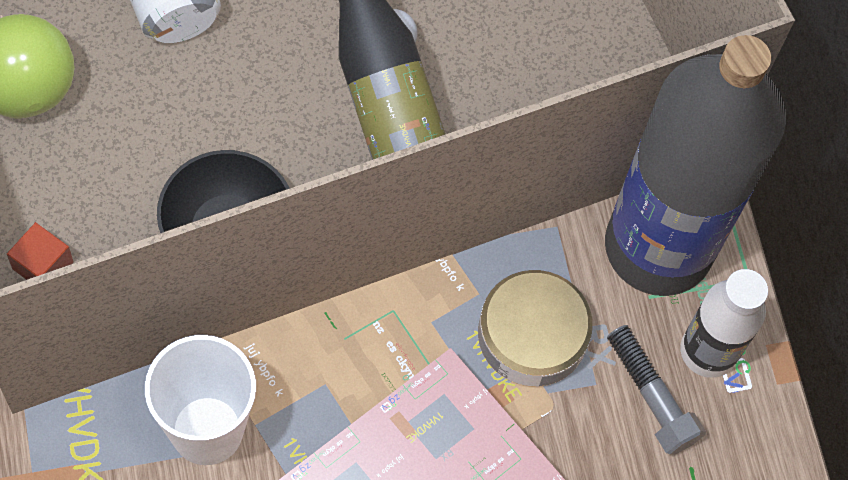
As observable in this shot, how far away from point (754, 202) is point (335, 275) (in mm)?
707

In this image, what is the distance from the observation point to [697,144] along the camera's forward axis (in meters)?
1.219

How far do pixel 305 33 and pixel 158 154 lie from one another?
160 millimetres

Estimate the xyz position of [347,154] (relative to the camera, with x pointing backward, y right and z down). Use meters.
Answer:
(-1.468, -0.061, -0.068)

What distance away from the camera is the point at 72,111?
1467 mm

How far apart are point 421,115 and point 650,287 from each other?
0.223 meters

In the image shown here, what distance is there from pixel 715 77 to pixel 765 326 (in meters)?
0.308

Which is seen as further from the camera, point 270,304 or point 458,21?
point 458,21

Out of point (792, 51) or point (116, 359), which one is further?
point (792, 51)

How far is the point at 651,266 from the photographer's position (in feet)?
4.572

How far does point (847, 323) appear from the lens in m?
1.730

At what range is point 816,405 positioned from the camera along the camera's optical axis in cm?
185.5

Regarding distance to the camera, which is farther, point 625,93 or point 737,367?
point 737,367

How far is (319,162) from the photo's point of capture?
1.463 meters

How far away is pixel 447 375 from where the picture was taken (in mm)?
1372

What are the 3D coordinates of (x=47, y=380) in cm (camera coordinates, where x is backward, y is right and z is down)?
(-133.8, -27.4, 10.2)

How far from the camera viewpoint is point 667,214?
1309 millimetres
